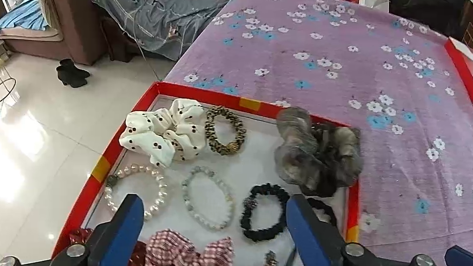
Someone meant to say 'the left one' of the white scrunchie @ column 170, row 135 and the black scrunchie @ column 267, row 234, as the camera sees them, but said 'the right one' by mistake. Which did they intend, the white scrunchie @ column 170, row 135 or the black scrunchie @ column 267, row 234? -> the white scrunchie
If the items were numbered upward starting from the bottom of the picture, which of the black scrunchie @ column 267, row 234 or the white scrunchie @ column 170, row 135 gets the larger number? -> the white scrunchie
